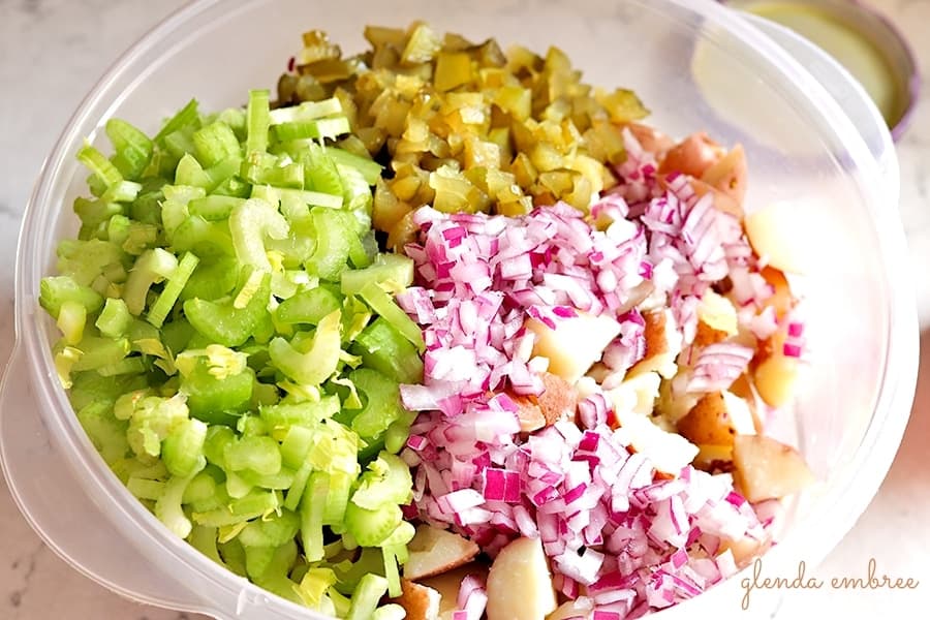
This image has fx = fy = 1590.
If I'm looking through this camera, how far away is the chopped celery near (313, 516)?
0.430 metres
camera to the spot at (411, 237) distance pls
0.472 metres
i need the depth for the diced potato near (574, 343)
0.460 metres
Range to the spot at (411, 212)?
0.474 metres
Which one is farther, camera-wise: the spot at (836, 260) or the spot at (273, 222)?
the spot at (836, 260)
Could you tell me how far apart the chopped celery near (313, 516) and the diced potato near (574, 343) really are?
0.091 metres
